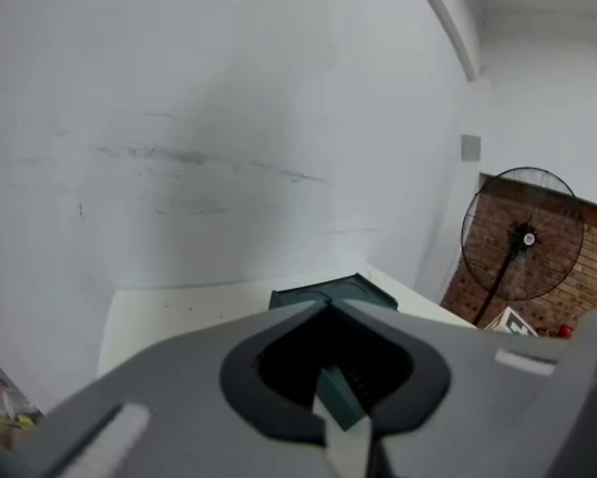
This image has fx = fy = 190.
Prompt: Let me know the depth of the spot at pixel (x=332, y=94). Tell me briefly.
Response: Somewhere near 39.3 centimeters.

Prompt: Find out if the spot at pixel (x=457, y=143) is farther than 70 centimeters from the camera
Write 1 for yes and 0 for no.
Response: 1

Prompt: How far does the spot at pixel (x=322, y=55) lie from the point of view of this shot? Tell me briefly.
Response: Depth: 33.1 centimeters.

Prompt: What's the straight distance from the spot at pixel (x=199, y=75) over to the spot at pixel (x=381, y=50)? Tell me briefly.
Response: Around 55.6 centimeters.

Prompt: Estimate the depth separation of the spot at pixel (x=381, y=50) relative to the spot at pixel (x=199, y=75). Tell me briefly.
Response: Just about 13.5 centimeters.

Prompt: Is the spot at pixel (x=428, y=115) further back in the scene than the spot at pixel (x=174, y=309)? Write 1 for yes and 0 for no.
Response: 1

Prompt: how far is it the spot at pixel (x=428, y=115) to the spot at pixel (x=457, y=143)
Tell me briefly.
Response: About 56.4 centimeters.

